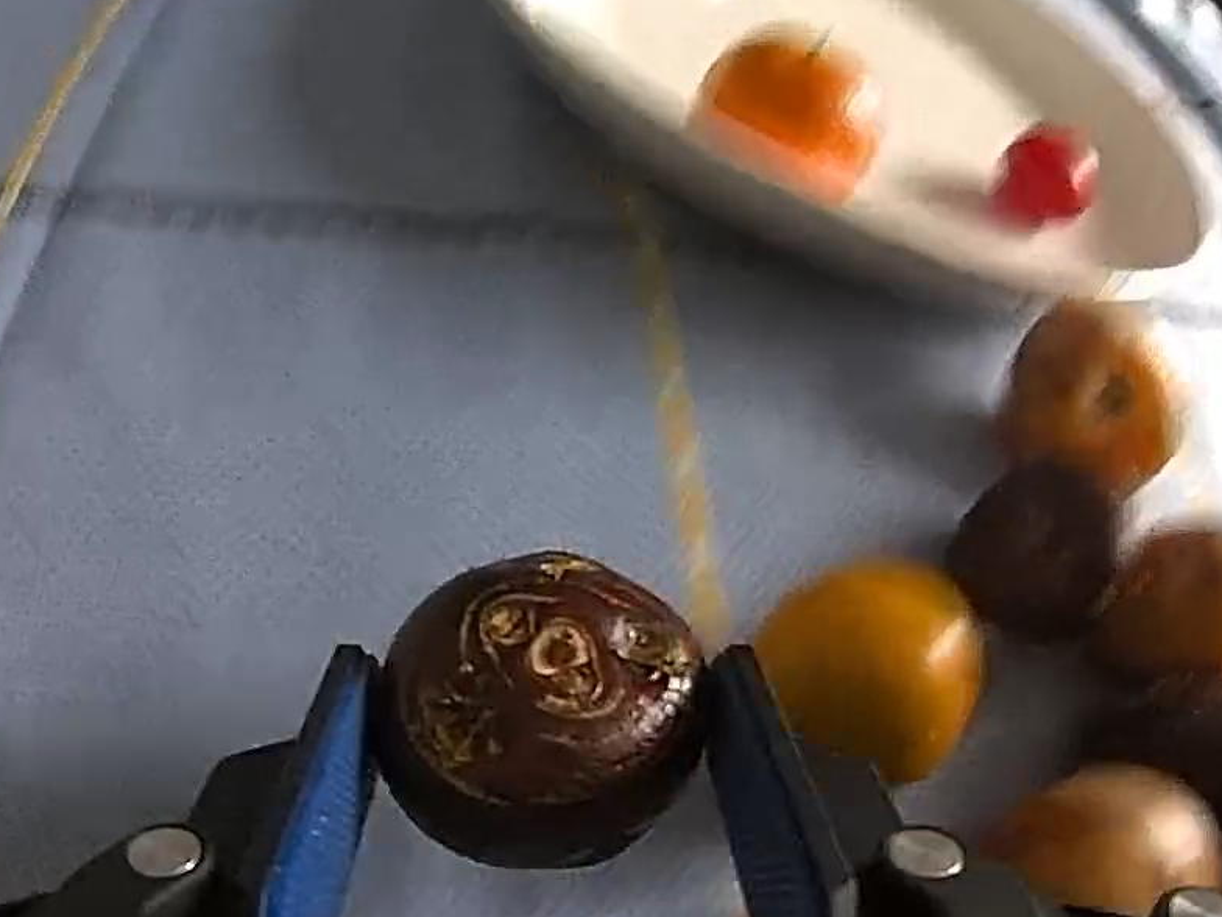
In a copy of this image mirrored left-to-right, is the small red tomato at (1052, 172) to the left or right of the dark brown fruit at (541, 735)?
=> Left
If you covered the right half of this photo with your hand, would most of the blue cloth at (307, 328) still be visible?
=> Yes
Which vertical rule-of-thirds line is the blue cloth at (307, 328) nearer to: right or left?
=> Left
In which direction, rightward or leftward from the camera, would a sideways sweep of the small red tomato at (1052, 172) bring it into contact with the dark brown fruit at (541, 735)?
=> Leftward
Sweeping upward from the bottom border of the picture, would the dark brown fruit at (541, 735) be reached after the small red tomato at (1052, 172)?
=> No
